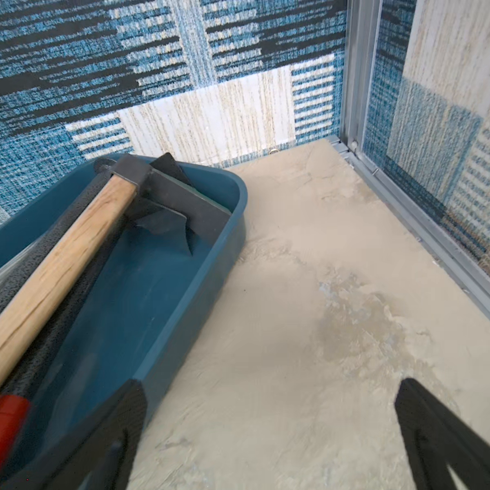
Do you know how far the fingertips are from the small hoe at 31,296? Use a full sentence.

The small hoe at 31,296 lies roughly 18.7 centimetres from the fingertips.

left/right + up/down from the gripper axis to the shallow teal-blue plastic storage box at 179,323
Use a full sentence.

The in-plane displacement from the gripper axis to the shallow teal-blue plastic storage box at 179,323 amounts to 6.8 centimetres left and 5.2 centimetres down.

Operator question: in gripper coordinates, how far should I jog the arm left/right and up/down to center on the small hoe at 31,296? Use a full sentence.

To line the gripper up with the small hoe at 31,296 in its own frame, it should move 16.3 centimetres left and 2.6 centimetres down.

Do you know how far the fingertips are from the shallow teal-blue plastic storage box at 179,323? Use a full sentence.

The shallow teal-blue plastic storage box at 179,323 lies roughly 12.6 centimetres from the fingertips.

